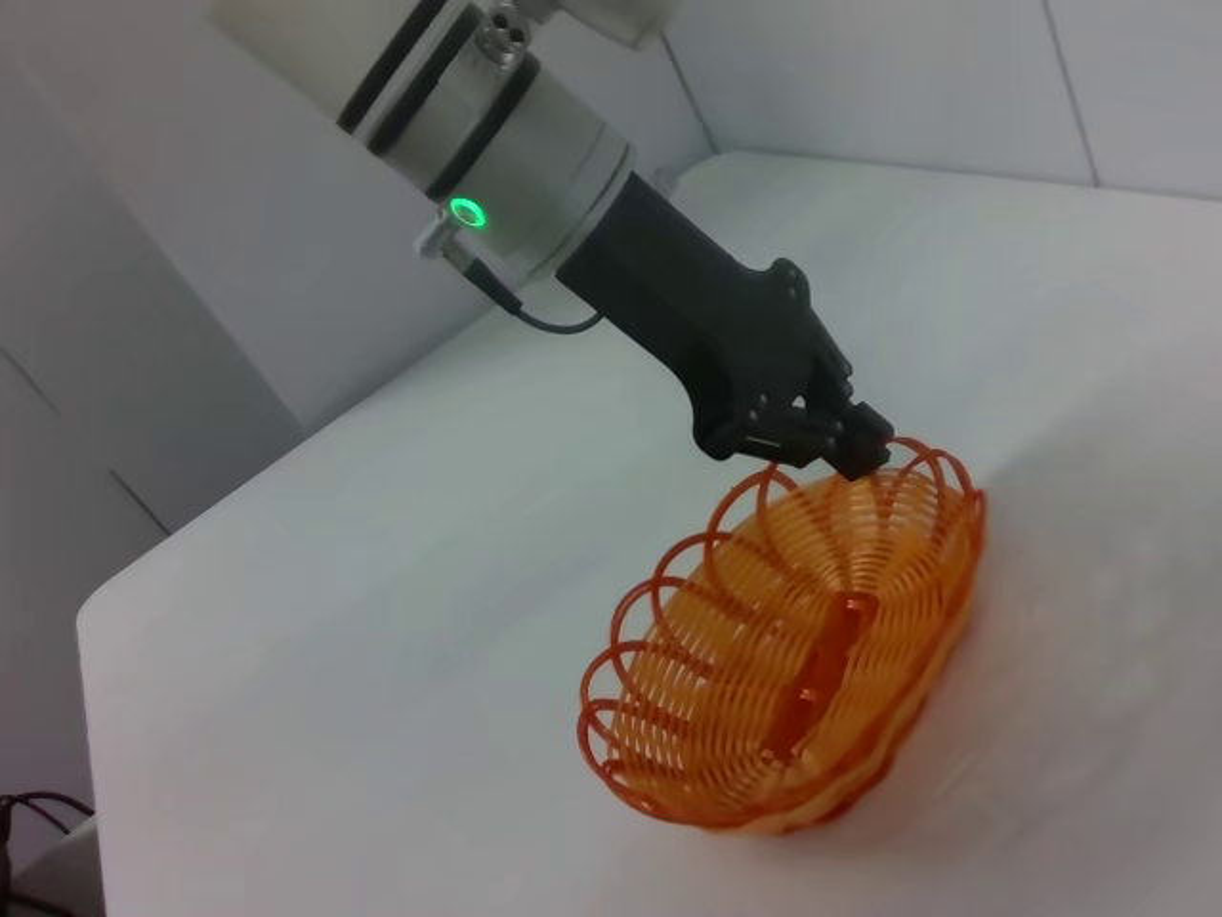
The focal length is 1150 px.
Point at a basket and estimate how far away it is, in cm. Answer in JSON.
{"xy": [802, 660], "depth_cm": 42.3}
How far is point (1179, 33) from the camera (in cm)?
49.9
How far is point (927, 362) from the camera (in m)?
0.56
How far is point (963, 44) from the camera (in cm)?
62.1
